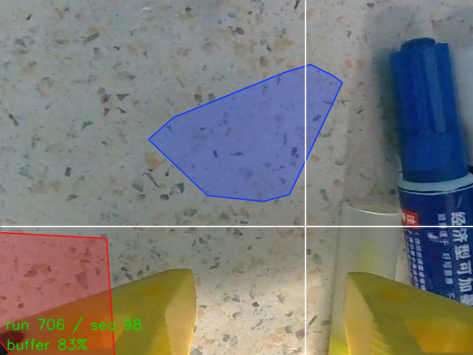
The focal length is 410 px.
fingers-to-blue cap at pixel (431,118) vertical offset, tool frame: 3.4 centimetres up
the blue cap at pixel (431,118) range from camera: 9.7 centimetres
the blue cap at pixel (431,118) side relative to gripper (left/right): right
